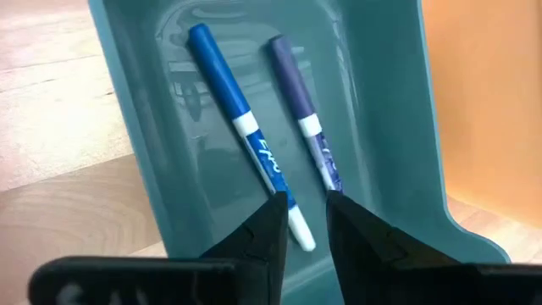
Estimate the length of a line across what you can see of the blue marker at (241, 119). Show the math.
Physical span ≈ 13.5 cm
Opposite edges: (193, 27), (310, 250)
Span in pixels = √((310 - 193)² + (250 - 27)²) = 252 px
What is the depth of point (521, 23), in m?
0.140
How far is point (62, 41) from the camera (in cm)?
11.1
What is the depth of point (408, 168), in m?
0.162
